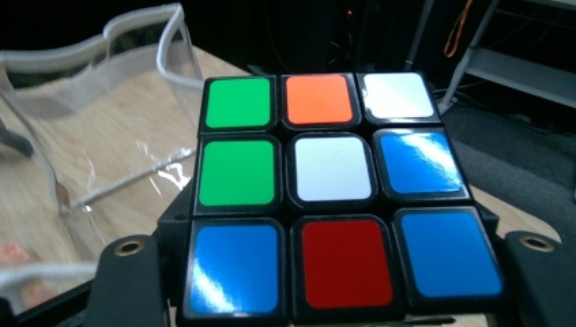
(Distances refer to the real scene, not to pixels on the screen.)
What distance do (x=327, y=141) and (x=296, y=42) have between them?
179.4 centimetres

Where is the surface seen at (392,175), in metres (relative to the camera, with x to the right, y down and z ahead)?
(0.025, 0.003, 0.072)

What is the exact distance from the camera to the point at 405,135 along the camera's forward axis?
0.078m

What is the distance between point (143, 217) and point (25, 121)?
0.505 feet

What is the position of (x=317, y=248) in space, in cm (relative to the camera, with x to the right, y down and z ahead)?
(0.6, 1.8, 6.3)

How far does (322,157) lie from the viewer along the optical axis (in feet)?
0.245

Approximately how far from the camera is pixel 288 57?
1810 millimetres

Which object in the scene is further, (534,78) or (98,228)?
(534,78)

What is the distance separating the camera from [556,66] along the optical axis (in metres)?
1.531

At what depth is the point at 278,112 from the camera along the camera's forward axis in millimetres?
84

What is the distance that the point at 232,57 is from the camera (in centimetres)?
176.8

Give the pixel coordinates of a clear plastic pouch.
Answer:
(82, 136)

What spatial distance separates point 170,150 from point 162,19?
198 mm

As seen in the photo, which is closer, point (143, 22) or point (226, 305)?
point (226, 305)

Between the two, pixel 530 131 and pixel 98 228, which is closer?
pixel 98 228

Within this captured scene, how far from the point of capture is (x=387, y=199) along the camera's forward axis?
6.9cm

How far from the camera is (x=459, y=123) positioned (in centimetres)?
180.5

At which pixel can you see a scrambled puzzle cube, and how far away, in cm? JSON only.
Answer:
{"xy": [334, 198], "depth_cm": 6.9}

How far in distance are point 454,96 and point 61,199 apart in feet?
7.022
